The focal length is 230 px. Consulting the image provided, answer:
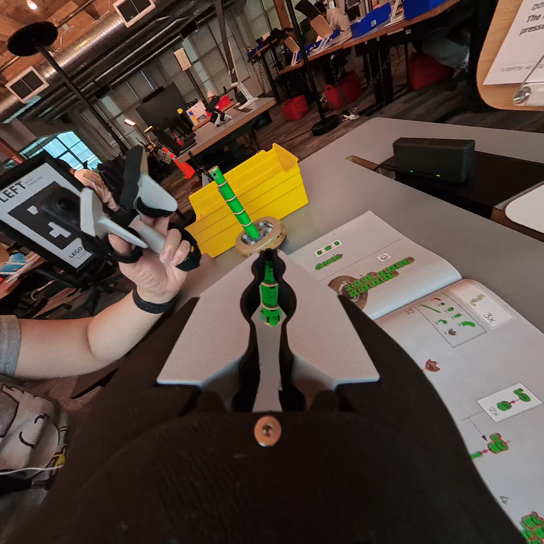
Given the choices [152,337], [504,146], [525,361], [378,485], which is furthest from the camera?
[504,146]

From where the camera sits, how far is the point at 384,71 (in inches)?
96.15

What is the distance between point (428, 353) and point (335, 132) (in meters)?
3.186

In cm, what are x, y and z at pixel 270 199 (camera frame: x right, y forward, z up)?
(-0.4, 49.1, 15.6)

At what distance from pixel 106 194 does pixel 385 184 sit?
2908mm

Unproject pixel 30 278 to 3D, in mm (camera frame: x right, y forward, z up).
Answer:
(-2170, 2048, -60)

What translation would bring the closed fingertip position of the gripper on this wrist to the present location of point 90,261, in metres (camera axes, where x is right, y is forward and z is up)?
(-0.630, 0.641, 0.023)

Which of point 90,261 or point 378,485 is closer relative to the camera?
point 378,485

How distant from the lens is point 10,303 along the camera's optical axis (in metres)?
1.962

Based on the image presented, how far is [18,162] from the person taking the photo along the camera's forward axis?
4.816 m

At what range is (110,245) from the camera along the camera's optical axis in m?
0.254

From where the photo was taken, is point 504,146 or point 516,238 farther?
point 504,146

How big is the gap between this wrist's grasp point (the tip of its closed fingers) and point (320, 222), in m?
0.325

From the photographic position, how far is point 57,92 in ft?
16.020

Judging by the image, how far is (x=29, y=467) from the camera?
0.272 m

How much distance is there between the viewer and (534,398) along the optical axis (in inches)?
6.79

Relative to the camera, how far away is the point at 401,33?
170.5 centimetres

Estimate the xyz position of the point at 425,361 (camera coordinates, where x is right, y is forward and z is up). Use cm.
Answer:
(14.6, 21.7, -8.5)

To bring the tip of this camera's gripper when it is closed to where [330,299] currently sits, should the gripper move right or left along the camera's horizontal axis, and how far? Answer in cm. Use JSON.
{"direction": "right", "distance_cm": 2.5}

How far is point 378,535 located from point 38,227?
98.1 centimetres

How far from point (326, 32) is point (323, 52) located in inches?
10.84

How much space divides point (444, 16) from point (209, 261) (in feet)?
7.443

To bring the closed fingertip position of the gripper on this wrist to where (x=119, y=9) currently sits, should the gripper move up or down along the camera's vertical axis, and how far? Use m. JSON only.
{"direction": "up", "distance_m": 4.730}

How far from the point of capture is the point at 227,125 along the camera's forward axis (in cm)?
156.3

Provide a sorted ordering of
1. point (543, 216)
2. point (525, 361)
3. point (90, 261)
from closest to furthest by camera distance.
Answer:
1. point (525, 361)
2. point (543, 216)
3. point (90, 261)

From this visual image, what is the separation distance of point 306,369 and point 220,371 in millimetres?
25

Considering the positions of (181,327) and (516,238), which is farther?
(516,238)
